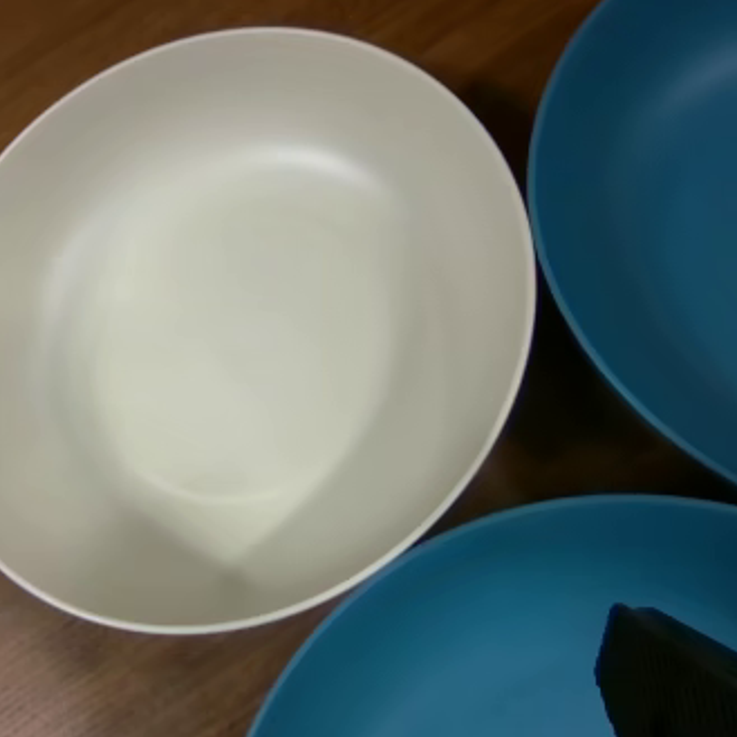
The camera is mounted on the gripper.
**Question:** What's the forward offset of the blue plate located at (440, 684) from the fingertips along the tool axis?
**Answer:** Looks like 7.9 centimetres.

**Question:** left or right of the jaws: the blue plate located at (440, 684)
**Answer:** Right, no doubt.

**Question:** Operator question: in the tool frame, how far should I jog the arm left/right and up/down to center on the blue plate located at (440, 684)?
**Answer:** It's 4.8 centimetres to the right and 9.5 centimetres down.

